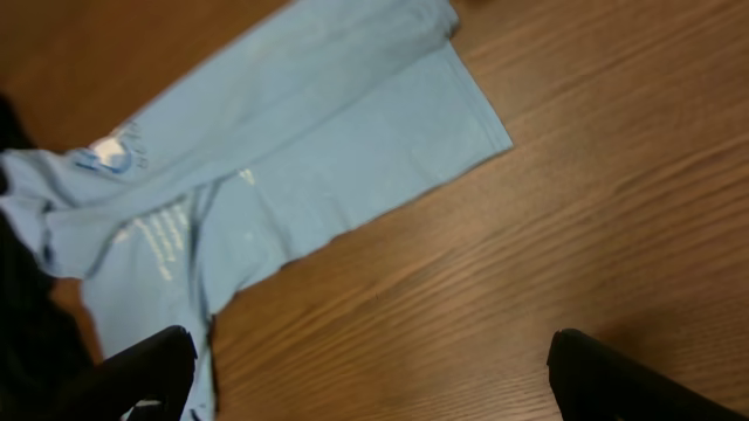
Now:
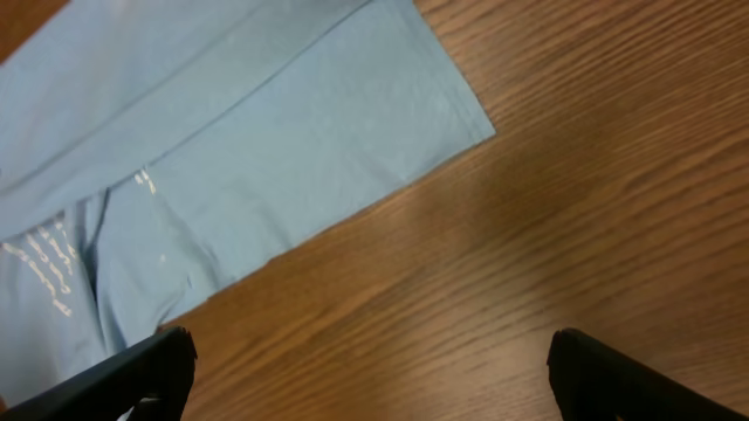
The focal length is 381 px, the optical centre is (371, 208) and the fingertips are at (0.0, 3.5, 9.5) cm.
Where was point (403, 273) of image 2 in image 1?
[436, 254]
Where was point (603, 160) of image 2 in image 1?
[597, 168]
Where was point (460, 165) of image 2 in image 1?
[485, 169]
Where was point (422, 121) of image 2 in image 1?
[458, 137]
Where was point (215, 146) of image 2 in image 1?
[302, 151]
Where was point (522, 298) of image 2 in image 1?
[533, 279]
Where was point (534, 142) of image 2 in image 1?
[543, 153]
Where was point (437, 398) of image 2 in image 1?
[456, 368]
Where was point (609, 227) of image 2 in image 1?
[604, 221]
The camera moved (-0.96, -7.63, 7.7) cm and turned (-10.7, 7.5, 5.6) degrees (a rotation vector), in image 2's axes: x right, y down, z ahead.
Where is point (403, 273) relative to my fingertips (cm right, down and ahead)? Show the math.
Match in image 1: (436, 254)
Lens distortion: small
Without the rotation = (436, 254) rotated by (10.7, -7.5, -5.6) degrees = (386, 178)
Disparity in y = 178 − 273 = -95 px
Pixels from centre = 178 − 208 = -30 px
Depth = (focal length × move down − pixels from centre × move ahead) ÷ disparity = (381 × (-7.63) − (-30) × 7.7) ÷ (-95) = (-2907.03 − (-231)) ÷ (-95) = -2676.03 ÷ (-95) = 28.2 cm
Right of the camera = (x − centre x) × depth ÷ focal length = (403 − 371) × 28.2 ÷ 381 = 2.4 cm
Down from the camera = (y − centre y) × depth ÷ focal length = (273 − 208) × 28.2 ÷ 381 = 4.8 cm
From the fingertips = (right, down, depth) − fingertips = (2.4, 4.8, 28.2) − (0.0, 3.5, 9.5) = (2.4, 1.3, 18.7) cm
Is that point where the fingertips would close? no
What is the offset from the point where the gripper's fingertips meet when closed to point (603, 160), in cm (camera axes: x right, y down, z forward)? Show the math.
Match in image 1: (597, 168)
Lens distortion: small
Without the rotation = (597, 168) rotated by (10.7, -7.5, -5.6) degrees = (534, 80)
Disparity in y = 80 − 160 = -80 px
Pixels from centre = 80 − 208 = -128 px
Depth = (focal length × move down − pixels from centre × move ahead) ÷ disparity = (381 × (-7.63) − (-128) × 7.7) ÷ (-80) = (-2907.03 − (-985.6)) ÷ (-80) = -1921.43 ÷ (-80) = 24.0 cm
Right of the camera ≈ 14.8 cm
Down from the camera ≈ -3.1 cm
From the fingertips = (right, down, depth) − fingertips = (14.8, -3.1, 24.0) − (0.0, 3.5, 9.5) = (14.8, -6.6, 14.5) cm
Is that point where the fingertips would close? no
